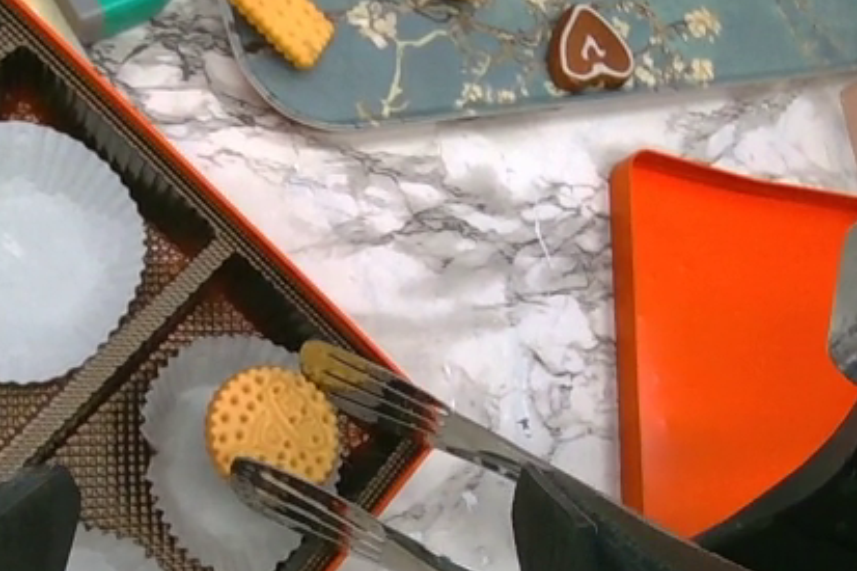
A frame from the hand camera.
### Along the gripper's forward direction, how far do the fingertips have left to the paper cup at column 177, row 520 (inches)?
roughly 2.7 inches

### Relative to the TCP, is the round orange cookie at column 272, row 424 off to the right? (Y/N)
N

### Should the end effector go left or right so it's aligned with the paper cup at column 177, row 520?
left

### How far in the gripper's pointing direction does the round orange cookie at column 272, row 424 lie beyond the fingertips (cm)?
roughly 9.6 centimetres

